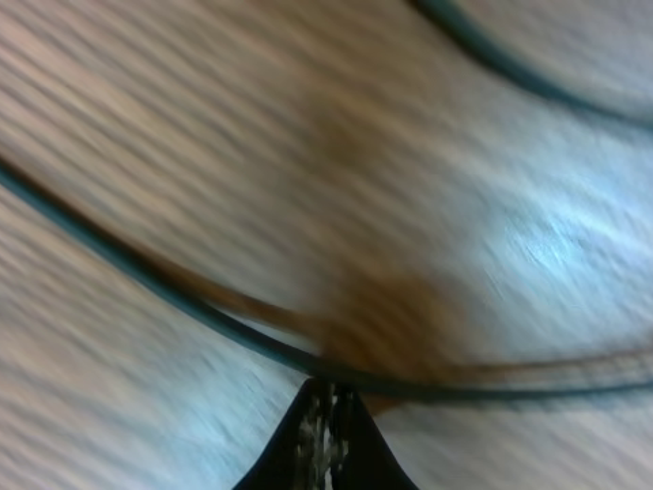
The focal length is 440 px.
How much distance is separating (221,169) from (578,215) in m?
0.070

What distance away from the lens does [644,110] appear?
0.251 ft

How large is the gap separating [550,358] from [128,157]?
0.096 m

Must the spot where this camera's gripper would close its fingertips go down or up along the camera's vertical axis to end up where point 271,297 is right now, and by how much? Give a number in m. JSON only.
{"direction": "up", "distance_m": 0.023}

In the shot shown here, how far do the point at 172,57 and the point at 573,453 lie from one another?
0.379 ft

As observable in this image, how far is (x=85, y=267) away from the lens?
0.099 metres

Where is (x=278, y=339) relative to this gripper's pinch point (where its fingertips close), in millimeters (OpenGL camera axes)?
(-11, 14, 0)

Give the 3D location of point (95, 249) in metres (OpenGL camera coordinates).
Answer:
(-0.050, -0.001, -0.096)

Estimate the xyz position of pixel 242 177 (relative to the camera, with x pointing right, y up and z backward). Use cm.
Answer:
(-1.7, 1.4, -8.9)

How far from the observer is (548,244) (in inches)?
3.29

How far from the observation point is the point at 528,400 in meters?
0.091

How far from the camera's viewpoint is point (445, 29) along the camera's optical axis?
0.256ft

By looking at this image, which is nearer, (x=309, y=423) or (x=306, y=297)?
(x=309, y=423)

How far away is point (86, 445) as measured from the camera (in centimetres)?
10.9

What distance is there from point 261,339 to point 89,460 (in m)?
0.059

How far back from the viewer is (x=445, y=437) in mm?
95

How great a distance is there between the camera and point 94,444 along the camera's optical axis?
10.9cm

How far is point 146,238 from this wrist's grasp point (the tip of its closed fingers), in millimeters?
53

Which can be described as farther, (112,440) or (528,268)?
(112,440)

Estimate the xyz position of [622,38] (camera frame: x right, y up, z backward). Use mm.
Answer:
(51, 35, -75)

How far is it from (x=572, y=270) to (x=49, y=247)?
0.361ft

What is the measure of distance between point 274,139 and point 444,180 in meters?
0.034

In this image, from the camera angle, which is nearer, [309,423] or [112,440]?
[309,423]

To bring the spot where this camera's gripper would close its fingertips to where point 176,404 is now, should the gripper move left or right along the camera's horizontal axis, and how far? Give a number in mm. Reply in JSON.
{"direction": "left", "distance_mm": 35}

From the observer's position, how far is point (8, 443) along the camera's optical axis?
4.44 inches
